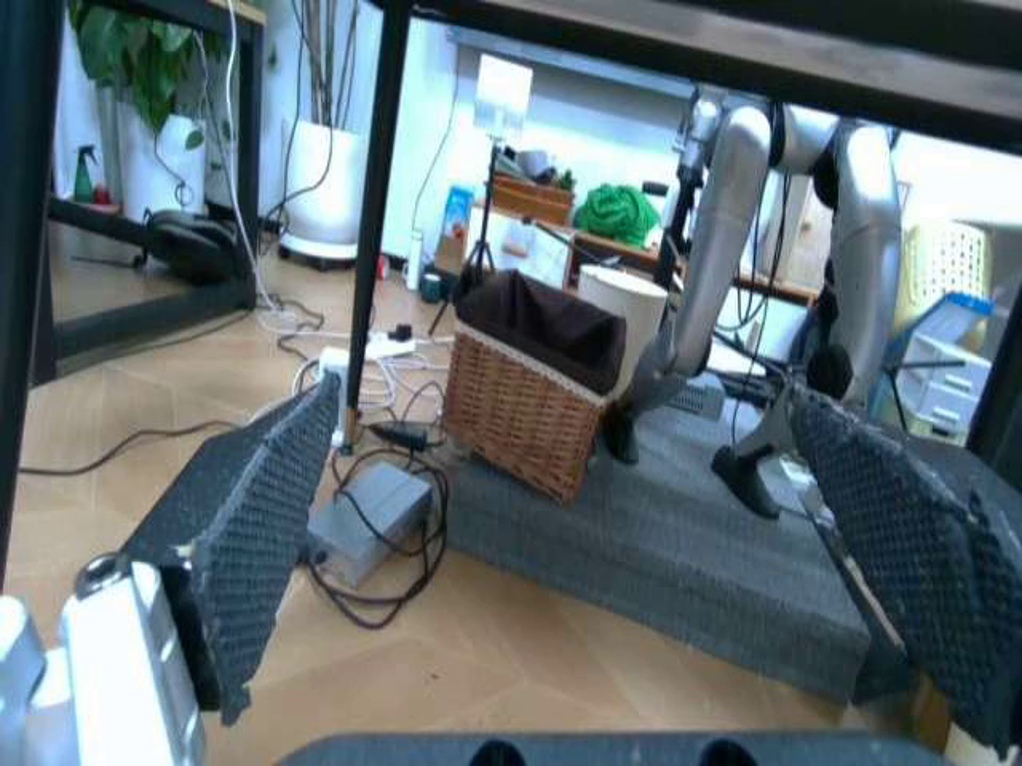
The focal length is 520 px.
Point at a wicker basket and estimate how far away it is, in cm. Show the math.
Pixel: (513, 407)
Opposite edges: (448, 377), (589, 452)
Apparent size = sqrt((589 - 448)^2 + (452 - 377)^2) = 160 px
True size: about 29.2 cm
Distance from the camera = focal length * true size / apparent size = 520 * 29.2 / 160 = 94.9 cm
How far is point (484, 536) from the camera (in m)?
0.994
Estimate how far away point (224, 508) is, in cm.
7.8
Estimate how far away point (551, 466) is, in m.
0.991
